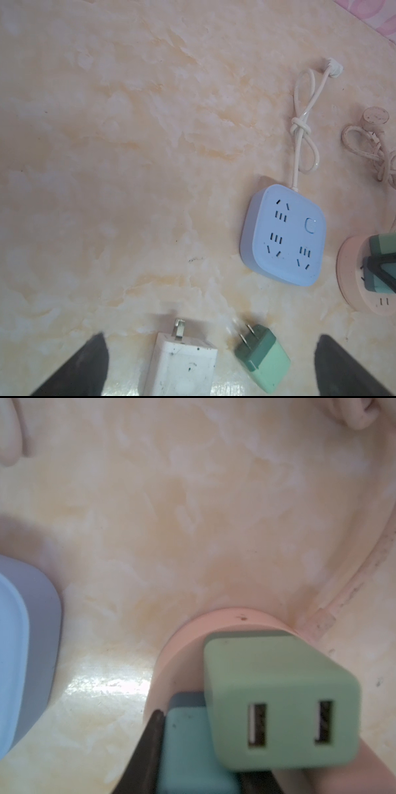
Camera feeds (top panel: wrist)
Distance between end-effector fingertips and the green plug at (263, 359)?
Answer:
17.6 centimetres.
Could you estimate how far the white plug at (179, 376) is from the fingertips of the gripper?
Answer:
13.5 centimetres.
